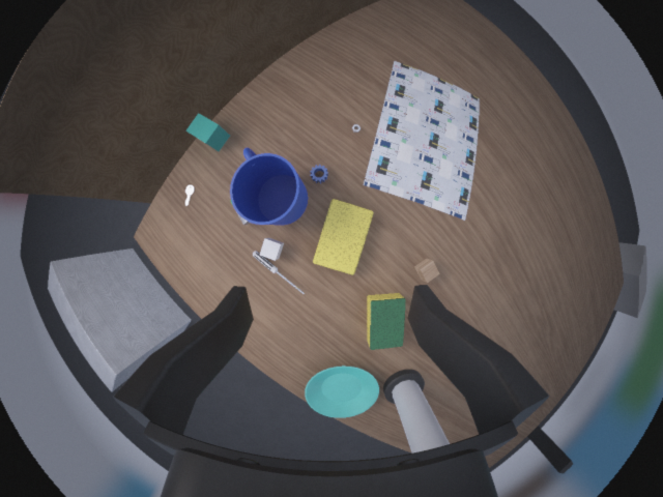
- What's the camera depth reading for the gear near x=319, y=169? Measure in millimetres. Roughly is fine.
- 360 mm
- Give the depth of the block near x=427, y=270 relative to the camera. Measure in millimetres. Roughly is fine.
- 360 mm
- Give me the depth of the screwdriver near x=271, y=267. Measure in millimetres. Roughly is fine.
- 375 mm
- How far is it from the block near x=427, y=270 over to the surface at x=141, y=352? Measure in millimetres. Roughly is fine.
- 1341 mm
- Please tell me the depth of the mug near x=267, y=189 as seen from the camera. Measure in millimetres. Roughly is fine.
- 369 mm
- Find the distance between the sponge near x=343, y=236 and the camera. Measure in millimetres. Roughly is fine.
- 356 mm
